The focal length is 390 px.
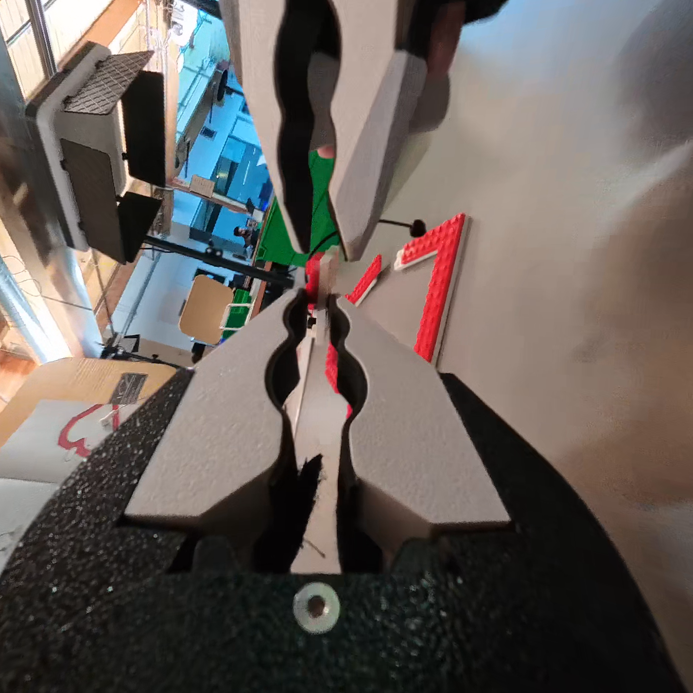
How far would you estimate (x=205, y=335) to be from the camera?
1.999 metres

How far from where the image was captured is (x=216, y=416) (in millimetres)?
81

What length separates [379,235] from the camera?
0.389m

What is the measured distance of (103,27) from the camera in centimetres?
433.9

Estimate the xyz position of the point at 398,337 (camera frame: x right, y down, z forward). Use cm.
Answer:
(3.4, -0.8, 28.5)

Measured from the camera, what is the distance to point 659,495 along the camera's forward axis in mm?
113

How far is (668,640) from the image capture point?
0.337 ft

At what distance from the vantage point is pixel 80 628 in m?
0.046

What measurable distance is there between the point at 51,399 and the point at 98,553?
2.057 feet

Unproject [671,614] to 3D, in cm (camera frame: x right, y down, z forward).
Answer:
(7.7, 6.4, 10.4)

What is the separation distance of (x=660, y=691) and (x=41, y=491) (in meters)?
0.584

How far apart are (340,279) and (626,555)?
1.330 feet

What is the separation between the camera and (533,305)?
0.571ft

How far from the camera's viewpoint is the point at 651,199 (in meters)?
0.139

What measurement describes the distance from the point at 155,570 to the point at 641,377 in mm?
136

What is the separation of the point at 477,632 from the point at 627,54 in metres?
0.216

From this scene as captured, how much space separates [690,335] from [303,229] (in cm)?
12.6

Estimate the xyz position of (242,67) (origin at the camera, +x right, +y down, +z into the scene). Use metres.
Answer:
(-0.040, -0.103, 0.139)
